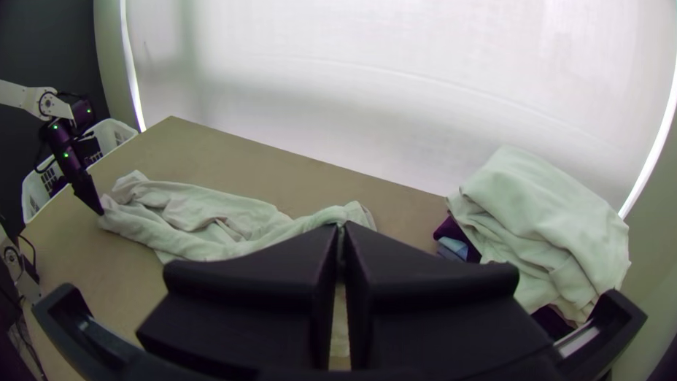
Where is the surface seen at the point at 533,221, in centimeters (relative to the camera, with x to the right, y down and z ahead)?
(22.1, 4.3, 22.0)

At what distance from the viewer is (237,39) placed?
503mm

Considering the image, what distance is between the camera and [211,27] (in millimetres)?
501

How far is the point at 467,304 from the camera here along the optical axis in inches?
1.56

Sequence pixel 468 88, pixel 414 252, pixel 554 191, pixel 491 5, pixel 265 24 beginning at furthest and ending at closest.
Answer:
1. pixel 265 24
2. pixel 468 88
3. pixel 491 5
4. pixel 554 191
5. pixel 414 252

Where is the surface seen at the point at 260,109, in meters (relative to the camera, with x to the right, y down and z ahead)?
(-0.207, -0.208, 0.610)

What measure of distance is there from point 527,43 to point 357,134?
0.415m

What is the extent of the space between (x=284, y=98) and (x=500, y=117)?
0.484 m

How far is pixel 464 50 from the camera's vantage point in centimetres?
36.0

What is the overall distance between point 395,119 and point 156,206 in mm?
511

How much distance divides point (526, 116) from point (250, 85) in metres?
0.645

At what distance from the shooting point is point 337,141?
58.0 centimetres

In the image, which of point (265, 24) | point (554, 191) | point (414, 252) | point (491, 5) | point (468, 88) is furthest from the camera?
point (265, 24)

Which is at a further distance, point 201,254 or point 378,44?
point 378,44

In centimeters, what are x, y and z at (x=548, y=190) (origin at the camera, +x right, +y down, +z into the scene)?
(28.0, 0.9, 24.8)

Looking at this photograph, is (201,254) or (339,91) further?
(339,91)

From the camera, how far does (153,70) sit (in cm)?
67.9

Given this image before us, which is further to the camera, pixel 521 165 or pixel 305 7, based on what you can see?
pixel 305 7

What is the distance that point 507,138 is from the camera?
420 mm

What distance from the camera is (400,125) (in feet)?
1.636

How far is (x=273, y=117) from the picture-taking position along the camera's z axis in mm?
606

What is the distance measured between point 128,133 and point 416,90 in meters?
0.934

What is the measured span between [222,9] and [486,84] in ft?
2.102
